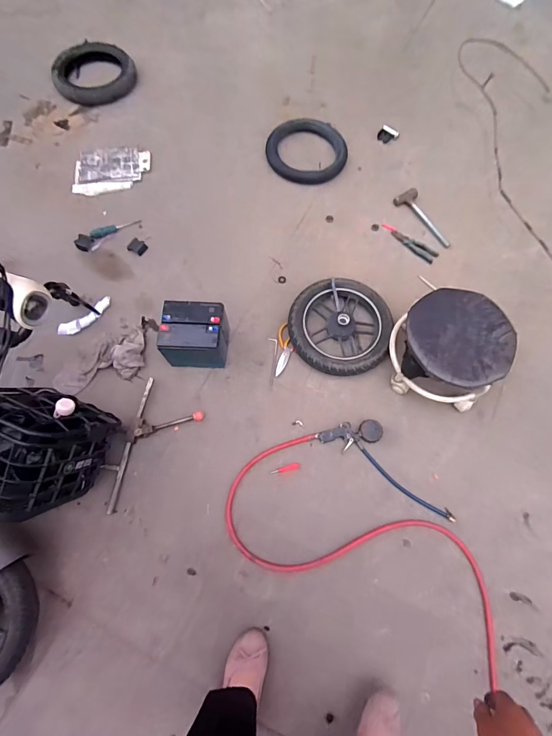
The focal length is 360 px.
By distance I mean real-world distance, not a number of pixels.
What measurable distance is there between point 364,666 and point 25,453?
0.960m

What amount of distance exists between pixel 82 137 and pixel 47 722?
75.75 inches

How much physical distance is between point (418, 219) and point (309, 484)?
1.070 metres

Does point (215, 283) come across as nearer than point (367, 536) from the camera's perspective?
No

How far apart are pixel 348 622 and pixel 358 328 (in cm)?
85.3

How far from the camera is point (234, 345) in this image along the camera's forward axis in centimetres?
121.0

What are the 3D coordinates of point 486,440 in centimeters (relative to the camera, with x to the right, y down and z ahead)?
(64.8, 22.2, 106.8)

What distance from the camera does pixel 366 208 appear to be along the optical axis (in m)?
1.411

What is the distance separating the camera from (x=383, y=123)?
1.572 meters

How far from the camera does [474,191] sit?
1406 mm

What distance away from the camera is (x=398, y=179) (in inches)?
57.21

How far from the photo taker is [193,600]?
0.957 meters

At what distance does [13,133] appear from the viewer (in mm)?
1562

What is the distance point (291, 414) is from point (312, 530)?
33.6 cm

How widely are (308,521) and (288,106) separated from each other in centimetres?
172.1

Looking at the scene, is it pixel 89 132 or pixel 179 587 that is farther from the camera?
pixel 89 132

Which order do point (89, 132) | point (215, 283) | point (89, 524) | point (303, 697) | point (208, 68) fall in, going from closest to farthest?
point (303, 697) → point (89, 524) → point (215, 283) → point (89, 132) → point (208, 68)

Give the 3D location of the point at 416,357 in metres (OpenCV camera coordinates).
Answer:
(0.386, -0.028, 0.962)

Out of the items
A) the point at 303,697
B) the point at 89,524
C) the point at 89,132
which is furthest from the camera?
the point at 89,132

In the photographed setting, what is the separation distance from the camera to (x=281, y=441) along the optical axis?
109.1 centimetres

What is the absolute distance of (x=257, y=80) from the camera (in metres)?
1.680

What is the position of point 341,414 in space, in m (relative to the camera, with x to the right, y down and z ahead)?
(0.212, 0.148, 1.126)
